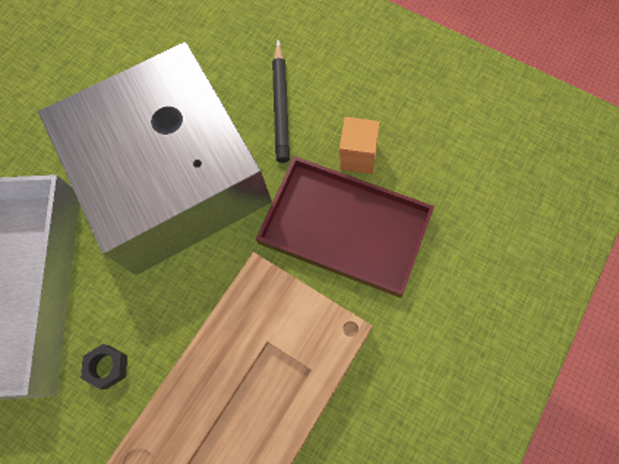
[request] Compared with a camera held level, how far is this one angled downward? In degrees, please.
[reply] 73 degrees
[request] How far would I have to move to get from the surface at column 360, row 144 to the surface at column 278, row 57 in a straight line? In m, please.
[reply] 0.149 metres
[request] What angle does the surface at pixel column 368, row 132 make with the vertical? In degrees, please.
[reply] 89 degrees
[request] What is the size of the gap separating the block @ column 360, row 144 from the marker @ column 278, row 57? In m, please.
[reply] 0.050 metres
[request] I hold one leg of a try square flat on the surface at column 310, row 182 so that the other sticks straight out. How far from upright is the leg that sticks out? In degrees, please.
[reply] 0 degrees
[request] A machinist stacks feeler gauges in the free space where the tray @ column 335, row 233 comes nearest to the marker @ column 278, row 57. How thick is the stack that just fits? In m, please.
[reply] 0.005 metres
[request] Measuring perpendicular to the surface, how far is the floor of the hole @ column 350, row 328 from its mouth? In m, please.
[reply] 0.009 metres
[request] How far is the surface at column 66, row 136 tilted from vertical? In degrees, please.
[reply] 90 degrees
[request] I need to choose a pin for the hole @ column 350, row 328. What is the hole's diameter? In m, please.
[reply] 0.013 metres
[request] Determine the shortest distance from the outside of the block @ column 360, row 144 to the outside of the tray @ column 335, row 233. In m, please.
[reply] 0.009 metres
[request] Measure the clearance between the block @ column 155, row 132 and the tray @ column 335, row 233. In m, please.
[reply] 0.005 metres
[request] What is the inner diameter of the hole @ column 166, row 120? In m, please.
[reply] 0.028 metres
